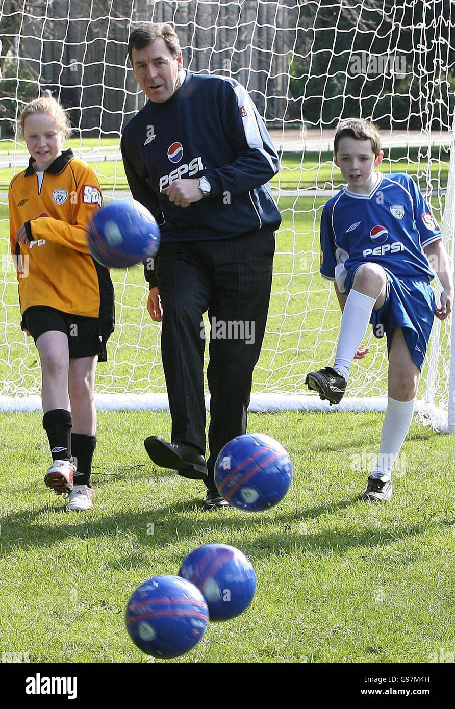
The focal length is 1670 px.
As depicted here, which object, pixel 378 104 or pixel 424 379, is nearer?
pixel 424 379

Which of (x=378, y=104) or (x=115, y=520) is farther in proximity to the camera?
(x=378, y=104)

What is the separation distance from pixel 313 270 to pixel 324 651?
20.2m

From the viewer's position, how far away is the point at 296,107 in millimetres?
46312

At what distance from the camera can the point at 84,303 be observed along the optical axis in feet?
30.3

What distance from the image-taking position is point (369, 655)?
6.17m

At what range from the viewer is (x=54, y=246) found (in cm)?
912

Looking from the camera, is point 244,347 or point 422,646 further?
point 244,347

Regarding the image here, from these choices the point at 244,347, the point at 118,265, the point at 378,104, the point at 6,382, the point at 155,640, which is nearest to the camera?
the point at 155,640

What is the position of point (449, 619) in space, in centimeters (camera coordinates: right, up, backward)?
(88, -106, -664)

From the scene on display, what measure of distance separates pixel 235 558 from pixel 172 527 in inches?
104

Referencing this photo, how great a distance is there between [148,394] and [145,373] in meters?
1.50

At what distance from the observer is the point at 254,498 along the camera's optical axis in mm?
6617

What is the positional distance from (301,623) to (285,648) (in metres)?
0.39

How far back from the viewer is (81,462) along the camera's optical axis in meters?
9.62

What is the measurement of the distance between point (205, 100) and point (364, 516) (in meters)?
2.42

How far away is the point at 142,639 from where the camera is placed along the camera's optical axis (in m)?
5.37

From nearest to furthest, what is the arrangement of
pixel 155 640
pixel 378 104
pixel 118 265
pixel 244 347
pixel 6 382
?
pixel 155 640 < pixel 118 265 < pixel 244 347 < pixel 6 382 < pixel 378 104

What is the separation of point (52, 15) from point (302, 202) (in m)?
10.2

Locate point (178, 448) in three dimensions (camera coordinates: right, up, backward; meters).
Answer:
(-0.21, -0.41, -7.27)

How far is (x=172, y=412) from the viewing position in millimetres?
7645

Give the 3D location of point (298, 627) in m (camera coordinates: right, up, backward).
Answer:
(0.28, -1.08, -6.56)

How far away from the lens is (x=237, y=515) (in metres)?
9.08
